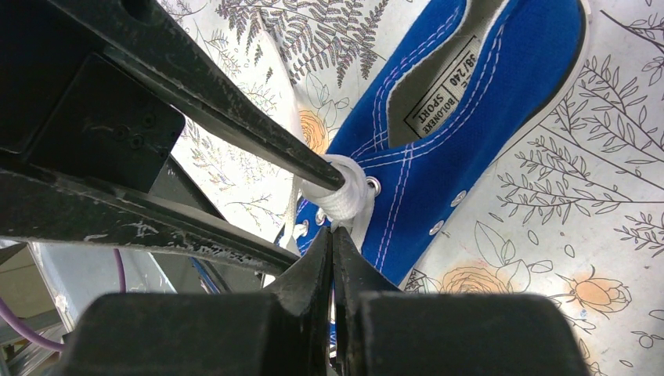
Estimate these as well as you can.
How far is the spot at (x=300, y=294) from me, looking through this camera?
Approximately 76 millimeters.

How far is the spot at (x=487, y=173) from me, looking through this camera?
Approximately 170 millimeters.

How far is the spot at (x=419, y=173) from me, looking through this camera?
Approximately 134 millimeters.

